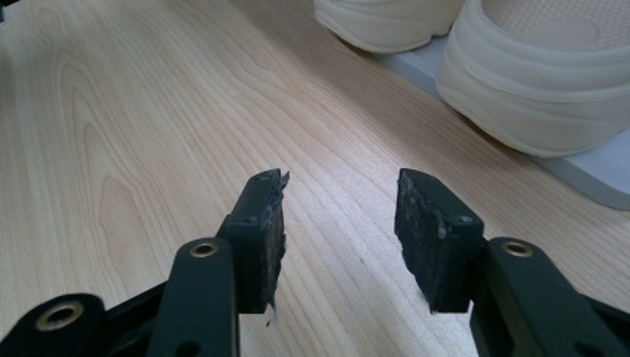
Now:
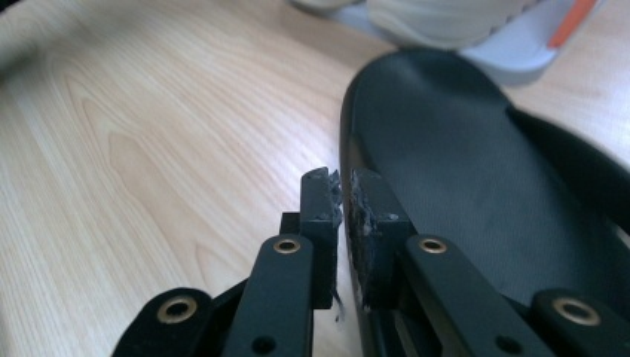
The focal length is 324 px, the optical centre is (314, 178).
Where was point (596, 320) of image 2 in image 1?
on the gripper
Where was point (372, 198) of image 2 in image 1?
on the gripper
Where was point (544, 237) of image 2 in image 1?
out of view
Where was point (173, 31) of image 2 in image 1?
[196, 50]
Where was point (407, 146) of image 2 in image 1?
hidden
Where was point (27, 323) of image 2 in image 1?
out of view
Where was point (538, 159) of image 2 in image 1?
out of view
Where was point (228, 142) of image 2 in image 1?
hidden
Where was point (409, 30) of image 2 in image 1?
[488, 119]
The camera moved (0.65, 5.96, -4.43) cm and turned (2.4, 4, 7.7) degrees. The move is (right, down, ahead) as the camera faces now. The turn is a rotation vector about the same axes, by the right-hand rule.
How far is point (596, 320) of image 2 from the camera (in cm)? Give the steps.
Same point in image 1: it moves with the camera, so can't triangulate
Depth ≈ 5.2 cm
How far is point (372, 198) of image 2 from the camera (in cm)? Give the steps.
Same point in image 1: it moves with the camera, so can't triangulate
Depth ≈ 8.0 cm
